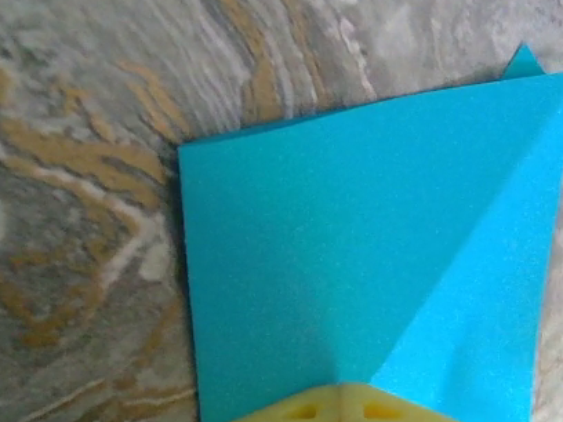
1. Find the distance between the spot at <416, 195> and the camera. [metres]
0.092 m
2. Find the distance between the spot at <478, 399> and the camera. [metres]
0.135 m
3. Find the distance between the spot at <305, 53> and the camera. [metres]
0.070 m
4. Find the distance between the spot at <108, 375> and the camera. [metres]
0.063 m
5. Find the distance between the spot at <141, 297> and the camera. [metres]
0.063 m
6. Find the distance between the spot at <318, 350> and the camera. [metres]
0.086 m
